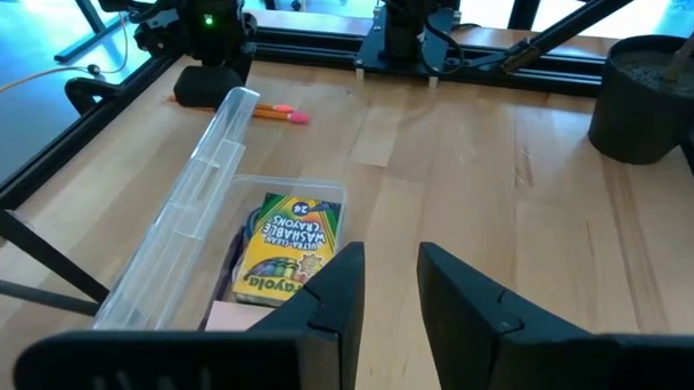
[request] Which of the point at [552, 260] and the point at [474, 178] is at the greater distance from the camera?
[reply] The point at [474, 178] is more distant.
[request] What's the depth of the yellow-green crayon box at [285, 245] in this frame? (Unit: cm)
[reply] Its depth is about 30.8 centimetres.
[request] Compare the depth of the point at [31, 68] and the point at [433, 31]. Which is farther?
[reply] The point at [31, 68].
